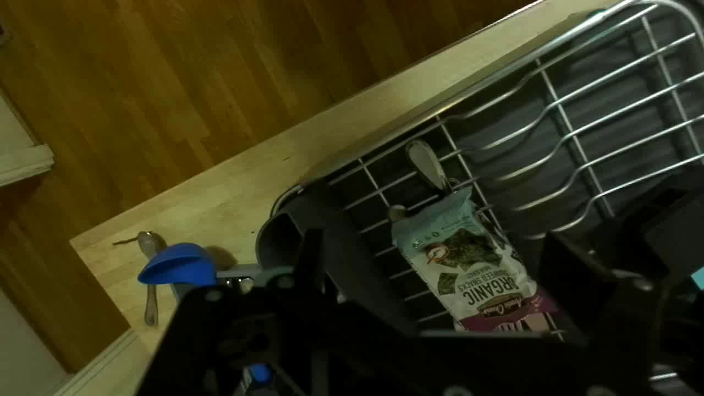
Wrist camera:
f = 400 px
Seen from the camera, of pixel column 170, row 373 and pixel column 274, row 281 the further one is pixel column 274, row 281.
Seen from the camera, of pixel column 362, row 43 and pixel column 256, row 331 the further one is pixel column 362, row 43.
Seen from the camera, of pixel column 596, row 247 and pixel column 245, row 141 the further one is pixel column 245, row 141.
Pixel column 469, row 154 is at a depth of 37 centimeters.
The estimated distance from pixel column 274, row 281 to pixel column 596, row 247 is 30 centimeters.
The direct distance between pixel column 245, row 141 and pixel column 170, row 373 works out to 144 centimeters.
